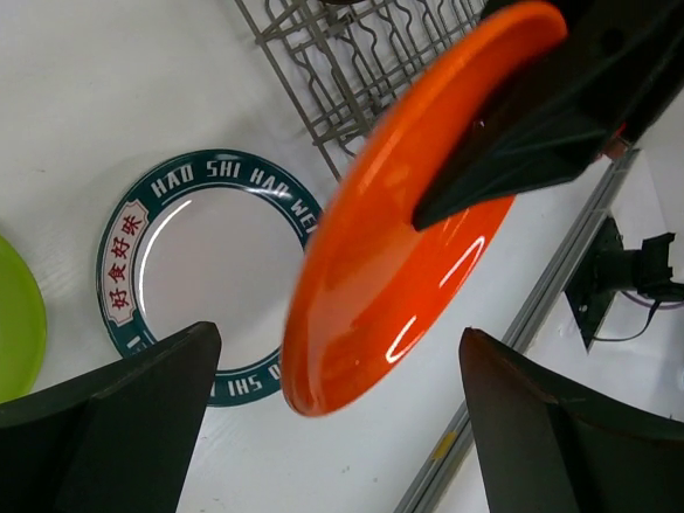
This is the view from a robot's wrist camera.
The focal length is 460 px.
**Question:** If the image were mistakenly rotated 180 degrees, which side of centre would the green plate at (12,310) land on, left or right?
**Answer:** right

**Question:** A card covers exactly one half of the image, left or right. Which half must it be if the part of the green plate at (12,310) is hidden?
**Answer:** left

